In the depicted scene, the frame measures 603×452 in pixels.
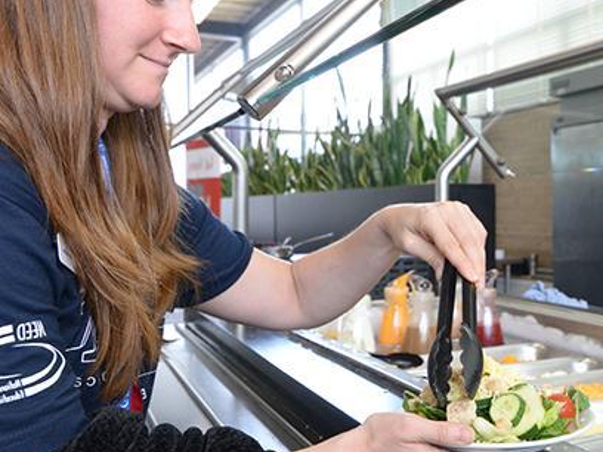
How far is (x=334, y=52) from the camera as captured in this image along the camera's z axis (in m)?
1.17

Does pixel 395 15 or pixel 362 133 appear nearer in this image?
pixel 395 15

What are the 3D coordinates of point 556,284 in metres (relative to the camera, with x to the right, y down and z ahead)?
(1.61, 0.36, 4.33)

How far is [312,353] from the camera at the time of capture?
145 centimetres

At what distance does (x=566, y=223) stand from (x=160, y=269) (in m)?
3.68

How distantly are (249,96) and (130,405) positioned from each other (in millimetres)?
523

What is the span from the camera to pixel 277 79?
40.3 inches

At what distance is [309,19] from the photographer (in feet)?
3.43

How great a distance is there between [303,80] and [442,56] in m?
4.97

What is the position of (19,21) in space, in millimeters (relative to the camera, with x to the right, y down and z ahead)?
(-336, -245, 728)

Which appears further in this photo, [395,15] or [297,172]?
[297,172]

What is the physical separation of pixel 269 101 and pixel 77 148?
0.41 metres

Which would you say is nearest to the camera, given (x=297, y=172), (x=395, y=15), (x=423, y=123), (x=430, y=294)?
(x=395, y=15)

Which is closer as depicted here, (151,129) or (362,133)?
(151,129)

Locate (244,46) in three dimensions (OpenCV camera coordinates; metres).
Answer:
(-0.80, -2.51, 8.83)

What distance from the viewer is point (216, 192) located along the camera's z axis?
3795mm

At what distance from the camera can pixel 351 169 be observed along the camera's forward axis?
2.98 meters

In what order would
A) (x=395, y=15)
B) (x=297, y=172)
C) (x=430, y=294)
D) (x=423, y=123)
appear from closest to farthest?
(x=395, y=15) < (x=430, y=294) < (x=423, y=123) < (x=297, y=172)

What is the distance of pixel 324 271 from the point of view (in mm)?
1306

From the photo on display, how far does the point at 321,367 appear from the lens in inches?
52.6

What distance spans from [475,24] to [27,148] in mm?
5292

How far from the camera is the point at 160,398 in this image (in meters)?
1.46

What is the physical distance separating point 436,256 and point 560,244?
3.51 m
